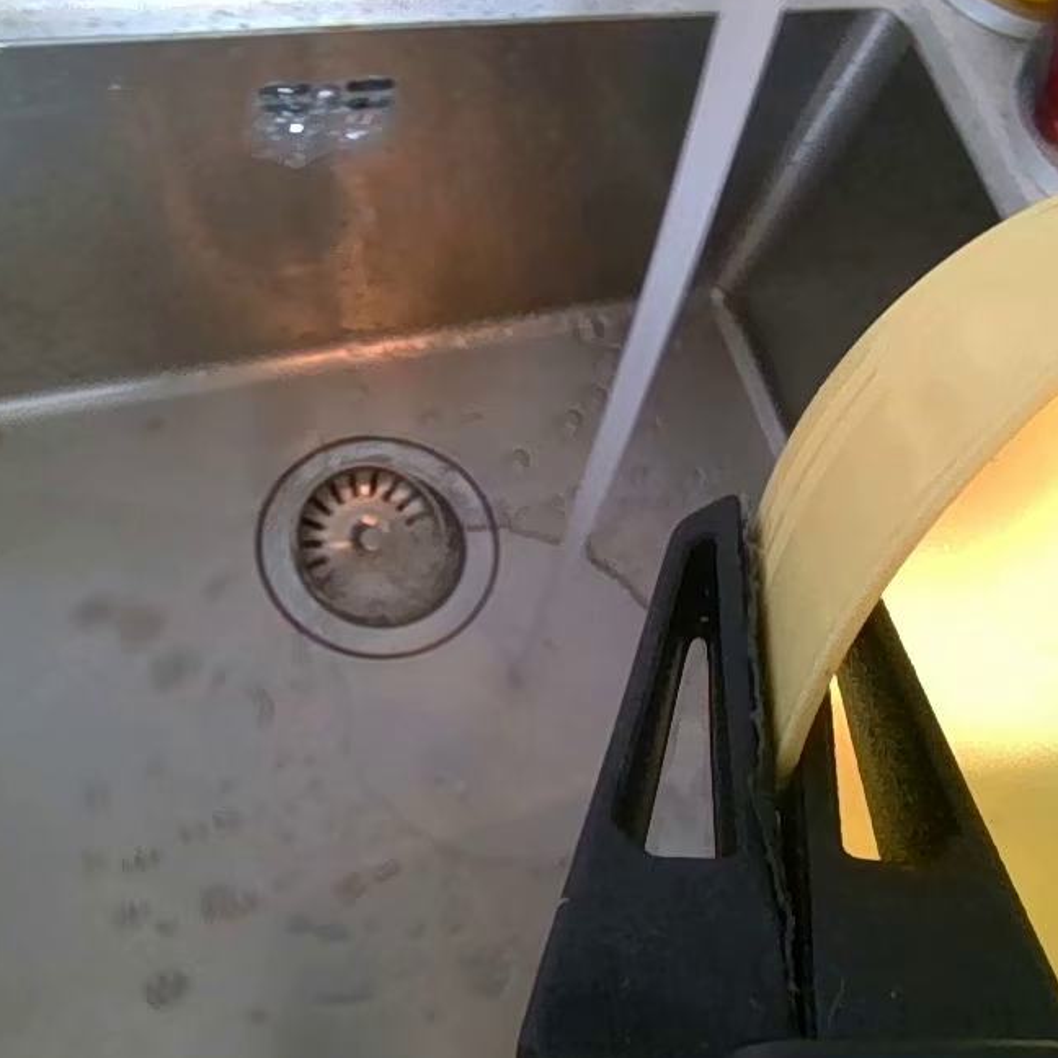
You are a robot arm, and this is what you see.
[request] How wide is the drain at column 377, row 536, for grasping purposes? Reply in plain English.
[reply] The drain at column 377, row 536: about 11.8 cm.
